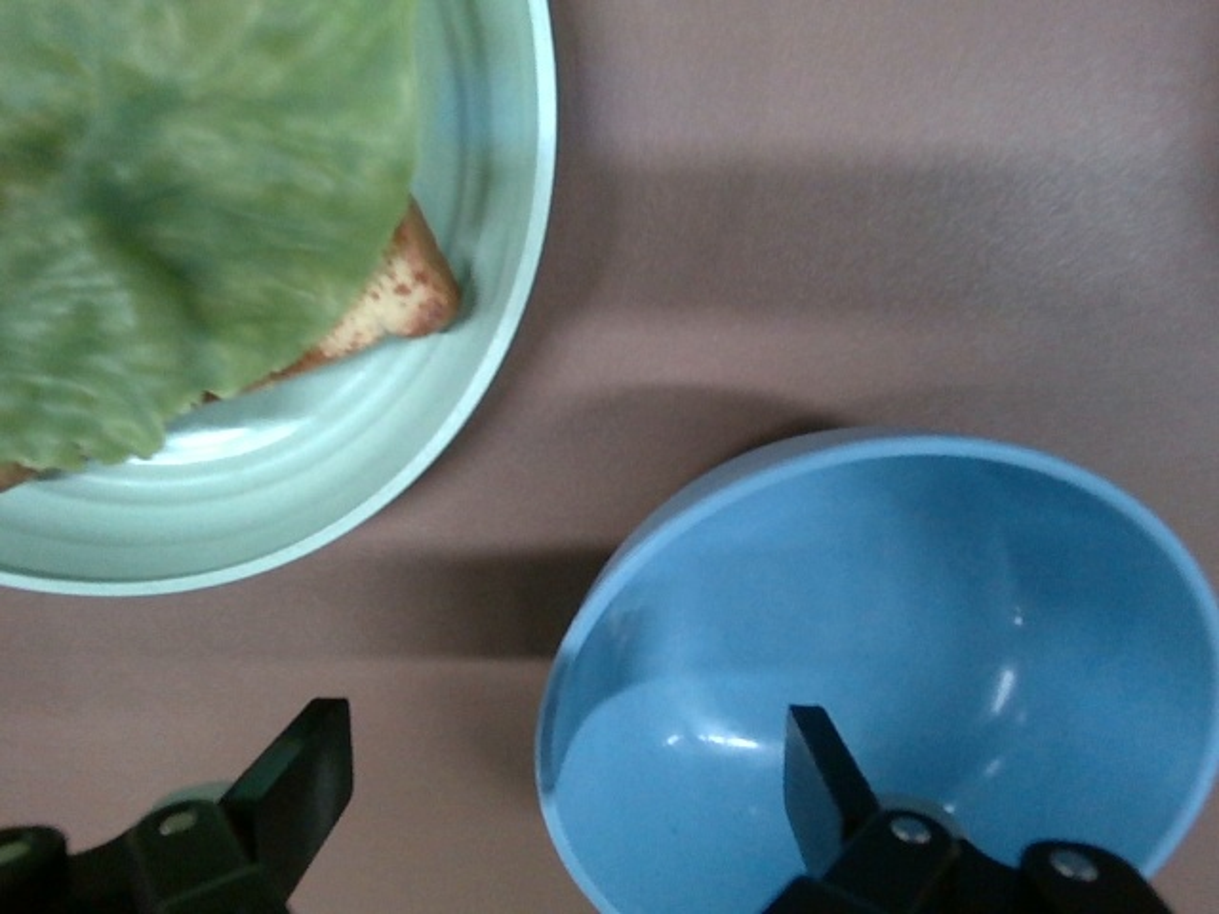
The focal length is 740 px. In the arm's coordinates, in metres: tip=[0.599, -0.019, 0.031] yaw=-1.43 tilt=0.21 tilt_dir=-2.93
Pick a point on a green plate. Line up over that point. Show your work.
Green plate: at (269, 475)
Where the gripper would land: (569, 744)
Offset right in the picture ≈ -0.070 m
Offset up in the picture ≈ 0.055 m
Picture right, in the arm's axes = (cos(yaw), sin(yaw)) = (cos(-1.43), sin(-1.43)) = (0.140, -0.990)
Picture up, in the arm's axes = (-sin(yaw), cos(yaw)) = (0.990, 0.140)
Move = offset right × picture right + offset up × picture up = -0.070 × (0.140, -0.990) + 0.055 × (0.990, 0.140) = (0.045, 0.077) m
New position = tip + move = (0.599, -0.019) + (0.045, 0.077) = (0.644, 0.058) m
Distance to move = √(0.045² + 0.077²) = 0.089 m
Lined up already (within 0.02 m)? 0.089 ≥ 0.02, so no
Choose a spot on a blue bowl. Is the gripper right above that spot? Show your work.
Blue bowl: at (1000, 629)
Where the gripper would land: (569, 744)
Offset right in the picture ≈ 0.107 m
Offset up in the picture ≈ 0.013 m
Picture right, in the arm's axes = (cos(yaw), sin(yaw)) = (cos(-1.43), sin(-1.43)) = (0.140, -0.990)
Picture up, in the arm's axes = (-sin(yaw), cos(yaw)) = (0.990, 0.140)
Move = offset right × picture right + offset up × picture up = 0.107 × (0.140, -0.990) + 0.013 × (0.990, 0.140) = (0.028, -0.104) m
New position = tip + move = (0.599, -0.019) + (0.028, -0.104) = (0.627, -0.123) m
Distance to move = √(0.028² + (-0.104)²) = 0.108 m
Lined up (within 0.02 m)? 0.108 ≥ 0.02, so no
